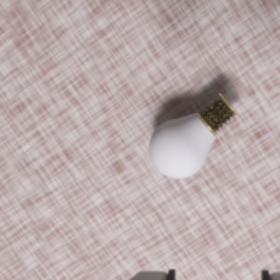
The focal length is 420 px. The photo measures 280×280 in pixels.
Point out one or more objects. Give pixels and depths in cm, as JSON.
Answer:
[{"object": "bulb", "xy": [188, 140], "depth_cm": 21.4}]

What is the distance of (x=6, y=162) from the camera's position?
0.266 metres

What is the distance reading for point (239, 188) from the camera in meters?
0.241

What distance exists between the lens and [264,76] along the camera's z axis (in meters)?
0.233

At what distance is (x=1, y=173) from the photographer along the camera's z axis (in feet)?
0.877
